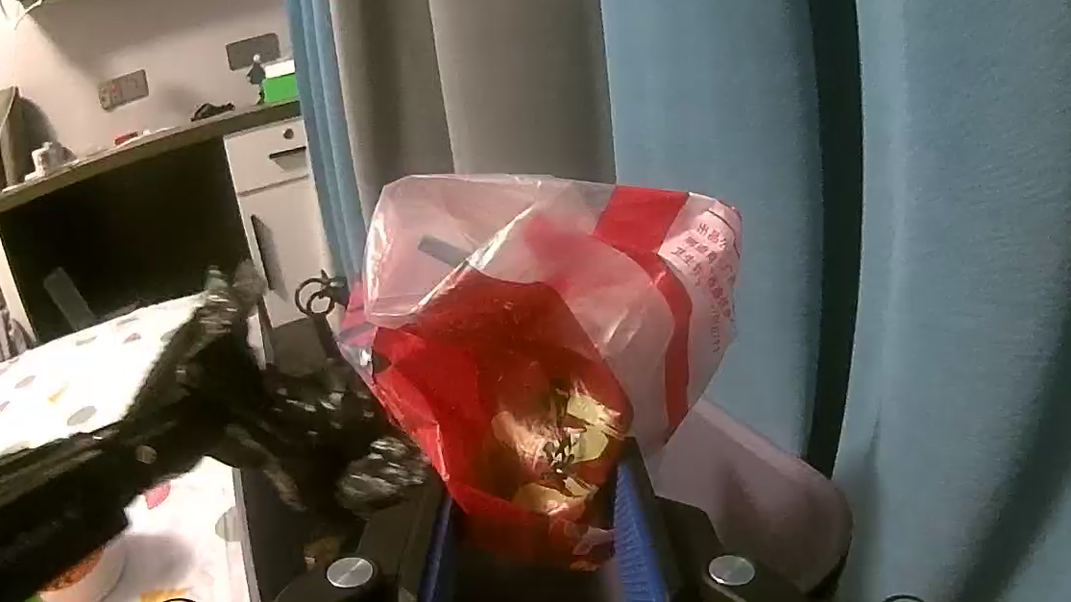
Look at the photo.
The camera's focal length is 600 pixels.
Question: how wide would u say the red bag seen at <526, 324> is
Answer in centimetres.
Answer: The red bag seen at <526, 324> measures 7.4 centimetres across.

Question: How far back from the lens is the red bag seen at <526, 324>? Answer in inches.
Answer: The red bag seen at <526, 324> has a depth from the camera of 4.4 inches.

